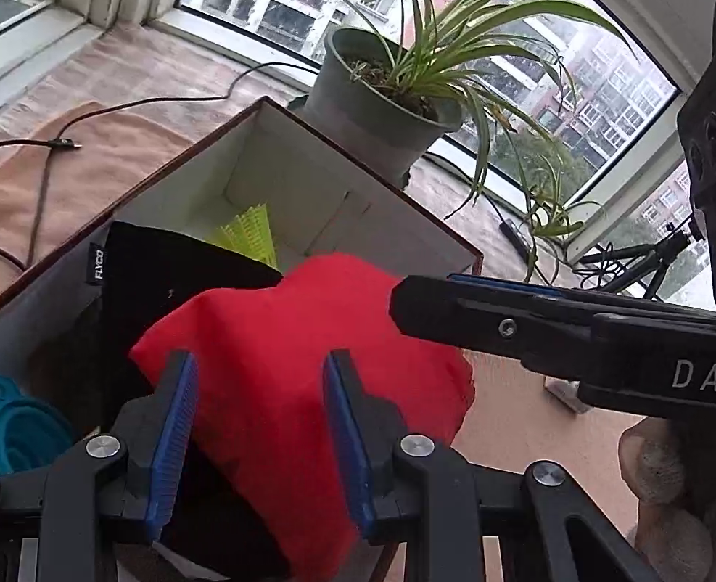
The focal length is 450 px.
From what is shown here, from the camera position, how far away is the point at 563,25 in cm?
43.4

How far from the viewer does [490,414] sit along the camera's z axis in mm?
381

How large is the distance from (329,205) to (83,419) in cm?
21.8

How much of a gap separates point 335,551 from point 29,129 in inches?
14.46

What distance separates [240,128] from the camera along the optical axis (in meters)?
0.27

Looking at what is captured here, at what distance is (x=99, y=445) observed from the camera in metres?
0.07

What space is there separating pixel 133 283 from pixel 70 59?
0.35 meters

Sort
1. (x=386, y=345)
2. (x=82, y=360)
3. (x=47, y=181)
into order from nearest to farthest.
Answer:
(x=386, y=345), (x=82, y=360), (x=47, y=181)

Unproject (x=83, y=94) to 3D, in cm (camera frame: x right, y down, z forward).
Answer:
(-24.9, -18.2, 32.7)

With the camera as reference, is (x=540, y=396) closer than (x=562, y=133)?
Yes

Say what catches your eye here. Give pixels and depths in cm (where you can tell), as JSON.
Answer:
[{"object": "open box", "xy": [154, 200], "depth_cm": 21.5}, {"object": "red cloth", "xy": [299, 382]}, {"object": "teal funnel", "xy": [19, 421], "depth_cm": 15.8}, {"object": "black pouch", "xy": [168, 287]}]

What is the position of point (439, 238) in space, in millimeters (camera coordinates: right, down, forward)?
(57, -35, 305)

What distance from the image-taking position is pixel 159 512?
68 millimetres

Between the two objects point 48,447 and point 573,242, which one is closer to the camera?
point 48,447

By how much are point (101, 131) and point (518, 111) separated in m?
0.43

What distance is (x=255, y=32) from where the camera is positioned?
48.3 cm

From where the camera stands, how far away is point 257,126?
290 mm

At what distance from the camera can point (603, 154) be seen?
57.0 centimetres
